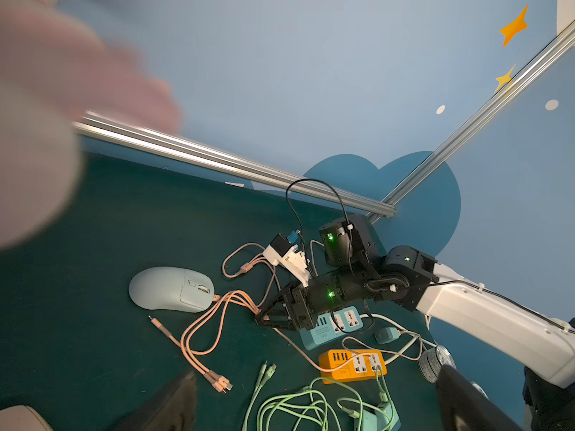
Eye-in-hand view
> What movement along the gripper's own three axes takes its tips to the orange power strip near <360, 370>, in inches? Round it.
right 3 inches; down 13 inches; forward 9 inches
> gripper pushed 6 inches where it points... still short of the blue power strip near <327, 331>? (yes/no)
yes
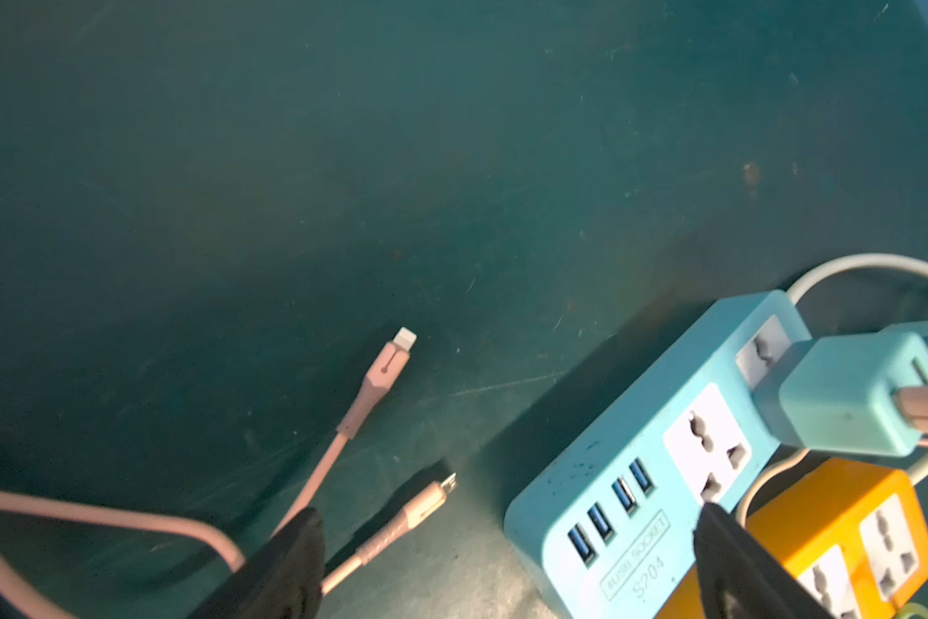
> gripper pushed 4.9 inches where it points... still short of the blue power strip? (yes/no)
no
